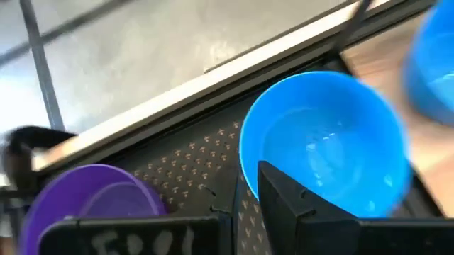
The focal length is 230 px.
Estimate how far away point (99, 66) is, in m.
1.241
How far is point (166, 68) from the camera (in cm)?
118.2
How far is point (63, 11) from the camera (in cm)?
135.1
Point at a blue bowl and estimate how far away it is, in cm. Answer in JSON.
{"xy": [322, 127], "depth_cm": 21.3}
